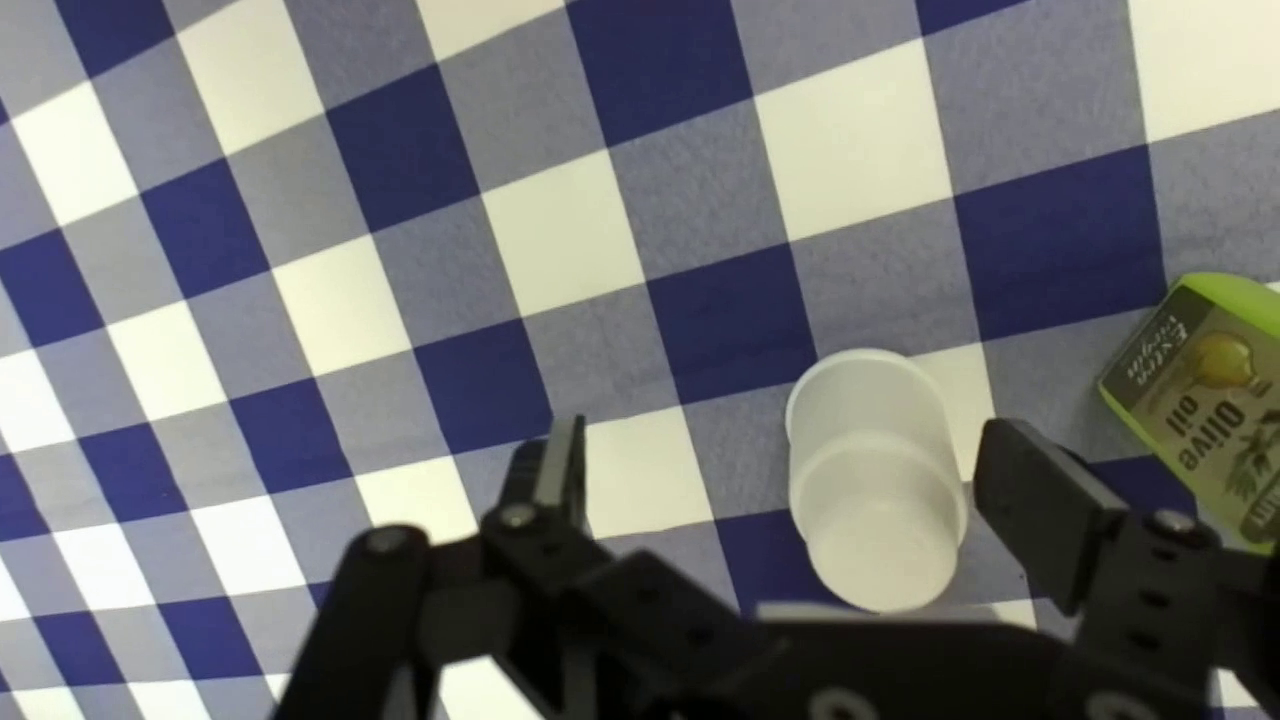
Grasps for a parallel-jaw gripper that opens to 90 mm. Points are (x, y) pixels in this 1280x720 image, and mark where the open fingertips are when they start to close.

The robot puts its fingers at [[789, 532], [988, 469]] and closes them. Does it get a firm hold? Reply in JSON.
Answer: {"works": true}

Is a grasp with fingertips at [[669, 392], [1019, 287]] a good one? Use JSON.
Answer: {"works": false, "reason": "misses"}

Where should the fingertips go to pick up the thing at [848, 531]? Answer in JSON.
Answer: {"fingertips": [[746, 466], [1003, 467]]}

